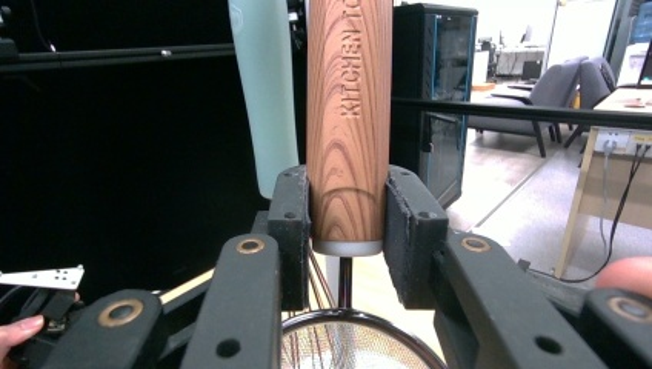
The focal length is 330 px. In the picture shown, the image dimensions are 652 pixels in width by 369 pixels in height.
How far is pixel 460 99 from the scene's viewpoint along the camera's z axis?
1874mm

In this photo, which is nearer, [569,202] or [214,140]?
[214,140]

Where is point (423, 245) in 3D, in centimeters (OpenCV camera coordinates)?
(2.3, 1.4, 7.8)

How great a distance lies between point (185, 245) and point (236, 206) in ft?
0.81

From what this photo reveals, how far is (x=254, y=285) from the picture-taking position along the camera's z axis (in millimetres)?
61

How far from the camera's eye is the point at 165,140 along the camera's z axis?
3.772 ft

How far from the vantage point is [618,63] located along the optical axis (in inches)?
134.26

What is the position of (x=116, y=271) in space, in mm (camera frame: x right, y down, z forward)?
(-731, 302, 1163)

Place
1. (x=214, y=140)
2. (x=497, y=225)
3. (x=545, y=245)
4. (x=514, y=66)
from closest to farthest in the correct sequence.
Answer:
(x=214, y=140) → (x=545, y=245) → (x=497, y=225) → (x=514, y=66)

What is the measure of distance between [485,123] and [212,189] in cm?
236.0

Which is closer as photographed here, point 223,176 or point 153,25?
point 153,25

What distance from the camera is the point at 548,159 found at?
270.7cm

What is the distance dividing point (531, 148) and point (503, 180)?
864 mm

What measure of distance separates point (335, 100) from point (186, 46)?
3.786ft

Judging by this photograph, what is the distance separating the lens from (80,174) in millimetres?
1018

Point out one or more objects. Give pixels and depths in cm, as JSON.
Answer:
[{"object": "strainer", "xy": [348, 116], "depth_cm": 9.2}]

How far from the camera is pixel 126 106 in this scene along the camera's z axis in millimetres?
1045

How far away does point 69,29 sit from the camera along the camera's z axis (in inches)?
34.65
